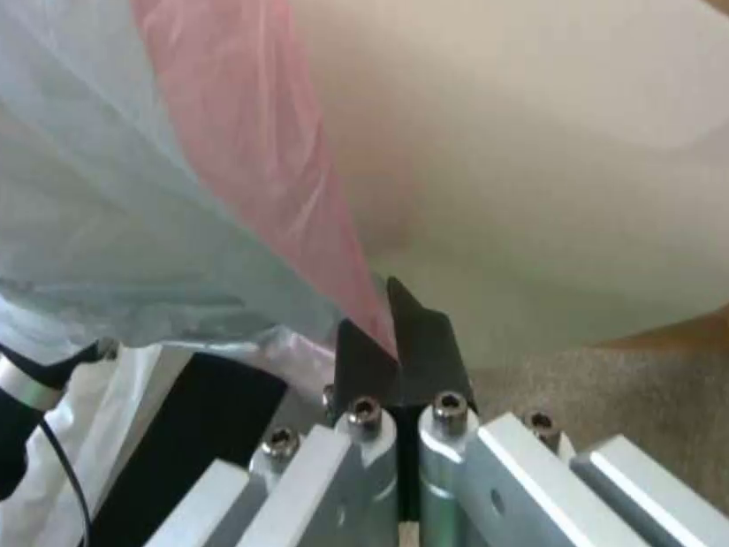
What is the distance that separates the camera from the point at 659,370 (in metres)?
0.436

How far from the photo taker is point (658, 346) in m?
0.447

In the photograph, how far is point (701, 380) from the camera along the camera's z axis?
0.405 meters

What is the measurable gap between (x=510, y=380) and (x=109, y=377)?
495 millimetres

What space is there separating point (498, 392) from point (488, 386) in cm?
2.4

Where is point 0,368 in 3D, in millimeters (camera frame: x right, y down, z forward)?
(-209, 41, 241)

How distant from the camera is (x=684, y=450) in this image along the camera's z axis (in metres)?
0.391

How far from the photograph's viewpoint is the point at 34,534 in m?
0.434

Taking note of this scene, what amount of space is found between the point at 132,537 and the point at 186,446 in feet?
0.306

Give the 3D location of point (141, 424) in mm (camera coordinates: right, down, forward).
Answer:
(-262, 133, 500)

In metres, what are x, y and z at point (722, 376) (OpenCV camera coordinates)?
(0.324, 0.070, 0.394)

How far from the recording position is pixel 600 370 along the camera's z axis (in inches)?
19.15

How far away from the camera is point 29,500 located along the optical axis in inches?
16.94

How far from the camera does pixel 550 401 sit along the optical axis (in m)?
0.519

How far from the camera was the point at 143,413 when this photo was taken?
0.499 meters
